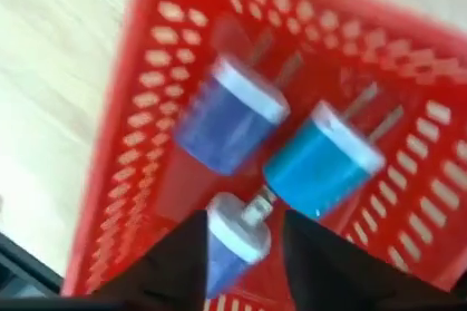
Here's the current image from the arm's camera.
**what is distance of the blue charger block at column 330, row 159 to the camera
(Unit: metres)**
Roughly 0.124 m

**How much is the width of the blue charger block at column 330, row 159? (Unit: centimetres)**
Roughly 3.5 cm

